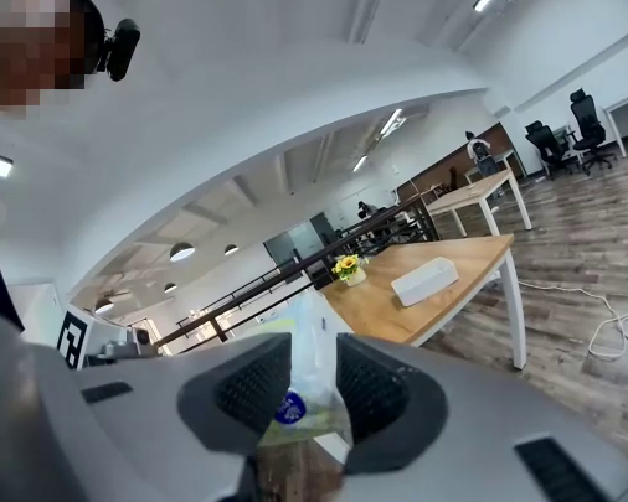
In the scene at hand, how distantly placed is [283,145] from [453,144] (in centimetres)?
496.0

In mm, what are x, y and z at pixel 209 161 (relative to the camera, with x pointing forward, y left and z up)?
(1638, 1074, 904)

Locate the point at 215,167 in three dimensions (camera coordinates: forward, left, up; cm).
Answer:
(165.1, 99.9, 83.2)

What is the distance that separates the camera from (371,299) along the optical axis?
811 mm

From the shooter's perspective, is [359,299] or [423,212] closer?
[359,299]

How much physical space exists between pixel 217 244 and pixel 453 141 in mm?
8397

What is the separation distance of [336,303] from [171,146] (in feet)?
7.360

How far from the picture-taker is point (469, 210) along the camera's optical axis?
355.1cm

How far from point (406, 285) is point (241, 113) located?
7.266ft

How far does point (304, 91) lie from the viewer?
1747mm

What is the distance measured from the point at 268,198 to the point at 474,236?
643.4 cm

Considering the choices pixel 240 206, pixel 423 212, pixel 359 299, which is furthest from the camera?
pixel 240 206

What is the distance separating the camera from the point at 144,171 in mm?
1525

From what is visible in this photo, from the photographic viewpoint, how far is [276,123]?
1.715 metres

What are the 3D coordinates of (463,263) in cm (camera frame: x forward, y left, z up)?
(60.3, -56.8, -5.3)

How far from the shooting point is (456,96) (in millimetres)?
2193

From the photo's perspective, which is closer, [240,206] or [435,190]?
[435,190]

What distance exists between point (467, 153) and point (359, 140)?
10.910 feet

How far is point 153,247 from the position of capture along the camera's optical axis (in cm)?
476.5

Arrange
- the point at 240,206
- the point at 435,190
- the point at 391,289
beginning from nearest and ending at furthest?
1. the point at 391,289
2. the point at 435,190
3. the point at 240,206

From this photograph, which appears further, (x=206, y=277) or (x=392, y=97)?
(x=206, y=277)

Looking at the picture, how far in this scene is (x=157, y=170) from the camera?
5.088 ft

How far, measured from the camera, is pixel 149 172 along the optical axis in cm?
153.8
